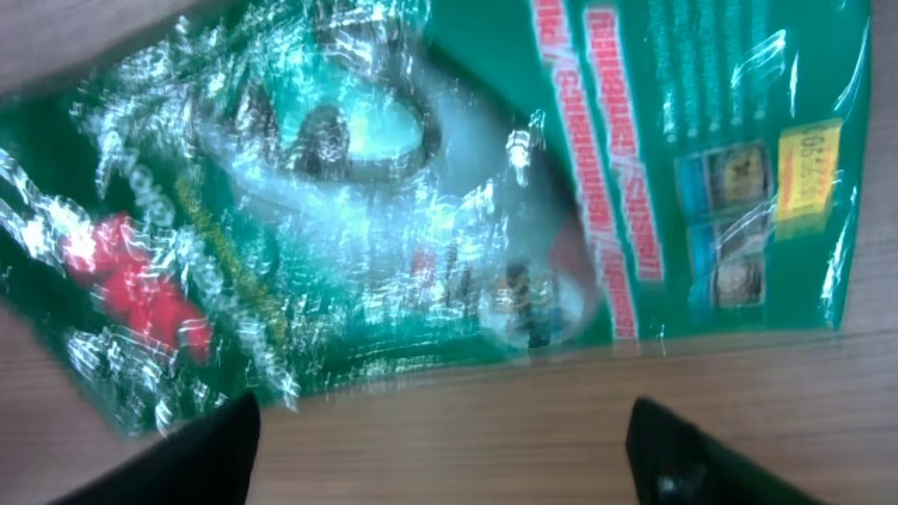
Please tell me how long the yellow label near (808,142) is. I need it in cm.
That's around 2.2 centimeters.

